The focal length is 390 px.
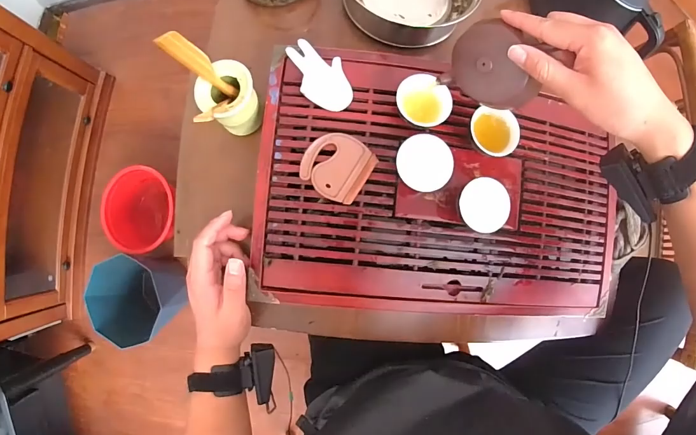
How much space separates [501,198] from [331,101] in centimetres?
19.5

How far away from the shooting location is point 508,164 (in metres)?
0.402

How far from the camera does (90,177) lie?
41.41 inches

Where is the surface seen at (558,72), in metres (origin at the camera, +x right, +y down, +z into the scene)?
(0.151, -0.108, 0.241)

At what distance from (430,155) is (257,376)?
11.85 inches

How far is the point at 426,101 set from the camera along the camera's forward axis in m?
0.379

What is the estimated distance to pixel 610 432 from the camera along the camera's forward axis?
1.167m

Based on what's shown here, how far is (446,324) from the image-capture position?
1.461 feet

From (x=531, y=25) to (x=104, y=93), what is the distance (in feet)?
4.067

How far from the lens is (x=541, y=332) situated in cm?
45.9

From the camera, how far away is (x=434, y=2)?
435mm

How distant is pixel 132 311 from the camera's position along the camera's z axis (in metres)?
0.926

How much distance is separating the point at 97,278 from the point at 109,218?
17.9cm

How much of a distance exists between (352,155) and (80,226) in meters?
1.058

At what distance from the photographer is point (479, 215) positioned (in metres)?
0.360

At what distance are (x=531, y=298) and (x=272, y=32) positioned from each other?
0.451 m

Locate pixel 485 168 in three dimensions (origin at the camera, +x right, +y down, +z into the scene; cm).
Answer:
(14.7, -5.4, 40.1)

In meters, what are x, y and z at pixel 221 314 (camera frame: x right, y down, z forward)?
(-0.124, 0.094, 0.361)
